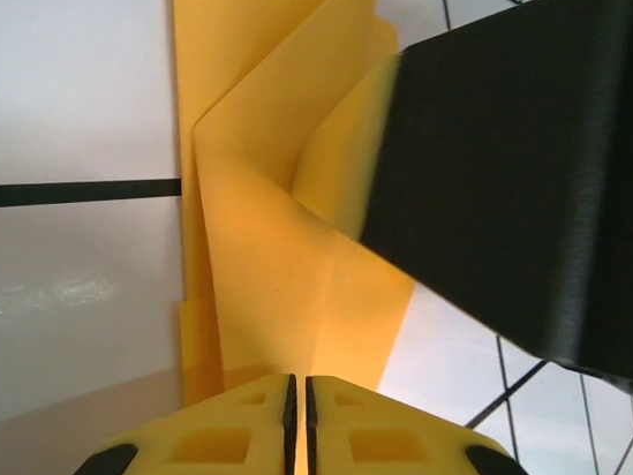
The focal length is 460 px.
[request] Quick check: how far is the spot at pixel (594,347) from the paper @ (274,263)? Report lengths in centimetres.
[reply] ~7.2 cm
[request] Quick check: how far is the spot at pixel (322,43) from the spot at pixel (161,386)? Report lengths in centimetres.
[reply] ~10.5 cm
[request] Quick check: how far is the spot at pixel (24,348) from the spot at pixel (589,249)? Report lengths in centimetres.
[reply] ~9.4 cm
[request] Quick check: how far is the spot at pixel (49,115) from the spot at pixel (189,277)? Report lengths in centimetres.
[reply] ~4.4 cm
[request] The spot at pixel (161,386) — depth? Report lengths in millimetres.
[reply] ~96 mm
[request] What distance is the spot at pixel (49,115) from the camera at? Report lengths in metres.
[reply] ~0.084 m
